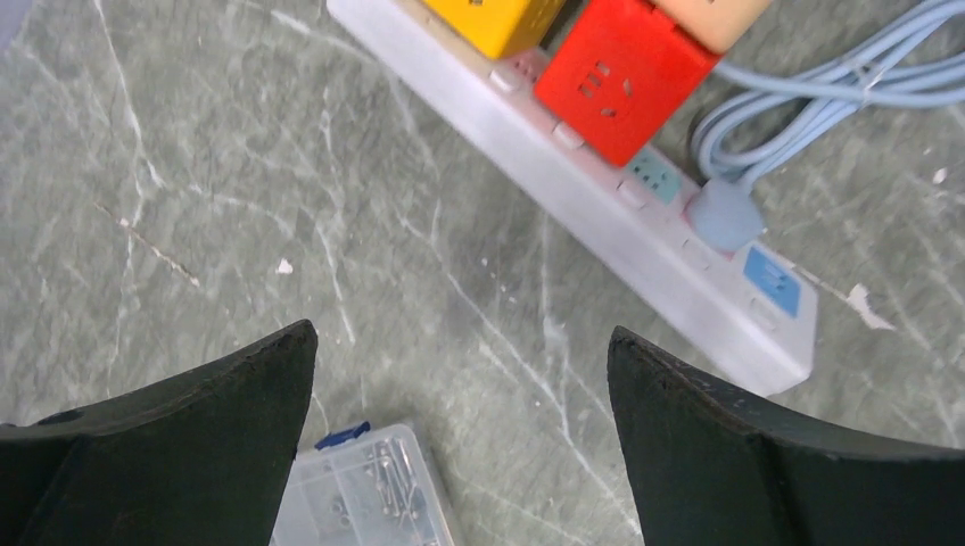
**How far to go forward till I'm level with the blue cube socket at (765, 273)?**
81 millimeters.

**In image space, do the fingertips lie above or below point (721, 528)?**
Above.

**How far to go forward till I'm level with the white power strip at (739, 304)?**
51 millimeters.

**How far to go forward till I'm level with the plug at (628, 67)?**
125 millimeters.

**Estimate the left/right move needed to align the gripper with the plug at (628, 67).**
69 millimeters to the right.

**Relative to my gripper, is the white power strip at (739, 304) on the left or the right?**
Right.

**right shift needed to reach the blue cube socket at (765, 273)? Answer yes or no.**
Yes.

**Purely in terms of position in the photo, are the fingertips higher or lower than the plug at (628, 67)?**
Lower.

